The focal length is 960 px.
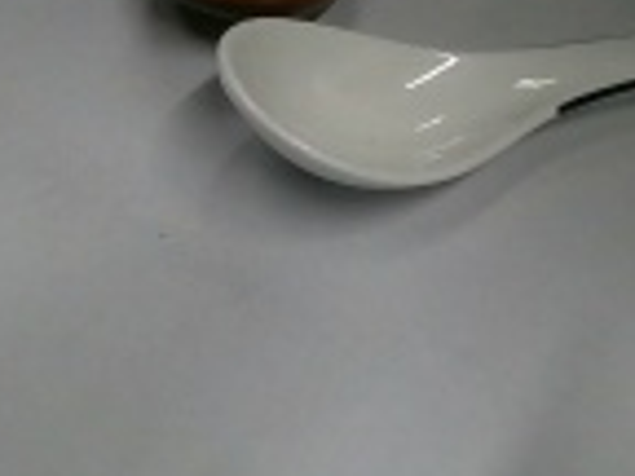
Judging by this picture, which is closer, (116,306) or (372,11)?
(116,306)

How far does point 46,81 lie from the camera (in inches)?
7.29

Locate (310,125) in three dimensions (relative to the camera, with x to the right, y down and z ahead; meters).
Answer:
(-0.001, -0.019, 0.161)

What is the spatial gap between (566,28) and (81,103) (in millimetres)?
115

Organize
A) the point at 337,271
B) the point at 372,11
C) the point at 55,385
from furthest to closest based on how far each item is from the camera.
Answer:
1. the point at 372,11
2. the point at 337,271
3. the point at 55,385

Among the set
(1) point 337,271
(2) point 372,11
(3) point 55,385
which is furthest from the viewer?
(2) point 372,11

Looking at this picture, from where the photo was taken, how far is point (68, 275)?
0.157 meters

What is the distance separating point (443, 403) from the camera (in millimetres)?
153

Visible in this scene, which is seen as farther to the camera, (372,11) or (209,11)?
(372,11)

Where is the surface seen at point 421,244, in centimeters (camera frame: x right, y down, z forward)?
(1.9, 0.1, 17.5)

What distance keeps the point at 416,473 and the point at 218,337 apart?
0.125ft

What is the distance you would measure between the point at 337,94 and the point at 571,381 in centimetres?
6.4

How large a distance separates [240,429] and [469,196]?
6.8 cm

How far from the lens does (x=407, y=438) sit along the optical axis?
0.486 ft

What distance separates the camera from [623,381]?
16.2cm

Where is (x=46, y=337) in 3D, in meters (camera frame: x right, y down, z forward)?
(-0.042, 0.015, 0.149)

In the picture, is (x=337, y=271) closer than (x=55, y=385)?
No

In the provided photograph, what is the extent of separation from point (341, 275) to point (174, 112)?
48mm

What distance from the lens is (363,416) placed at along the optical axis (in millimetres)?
149

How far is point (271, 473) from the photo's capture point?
140 mm

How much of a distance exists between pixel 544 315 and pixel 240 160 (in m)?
0.062

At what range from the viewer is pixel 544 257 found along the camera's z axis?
178 mm

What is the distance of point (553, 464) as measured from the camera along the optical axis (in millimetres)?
150
